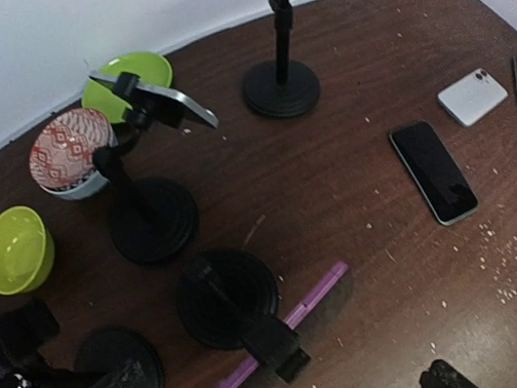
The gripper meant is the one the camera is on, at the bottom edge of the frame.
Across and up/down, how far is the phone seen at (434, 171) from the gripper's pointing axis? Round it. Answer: 20 centimeters right, 5 centimeters down
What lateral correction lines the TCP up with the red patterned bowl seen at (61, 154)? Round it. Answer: 30 centimeters left
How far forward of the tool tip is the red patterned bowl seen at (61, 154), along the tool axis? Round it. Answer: 32 centimeters
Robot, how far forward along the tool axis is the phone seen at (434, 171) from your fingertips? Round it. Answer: 35 centimeters
